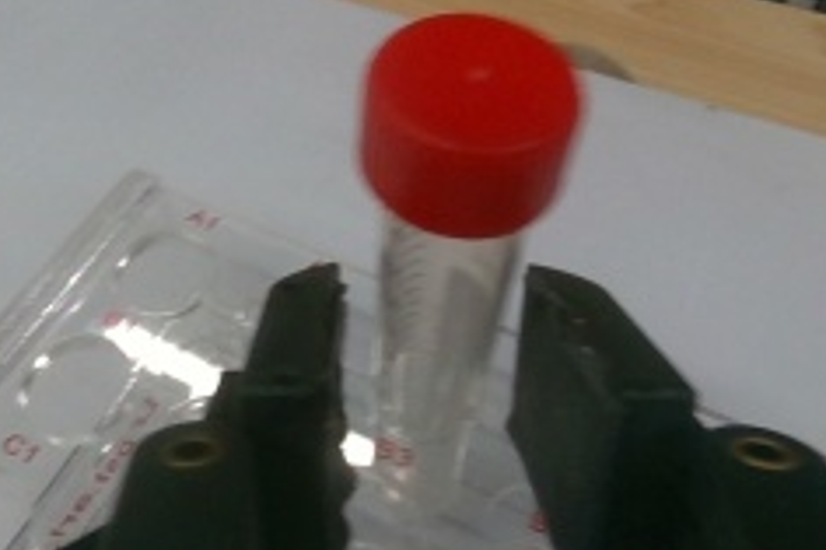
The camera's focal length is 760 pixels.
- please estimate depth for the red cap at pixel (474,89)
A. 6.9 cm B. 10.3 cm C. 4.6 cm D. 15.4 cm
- A.
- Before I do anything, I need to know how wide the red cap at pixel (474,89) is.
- 1.9 cm
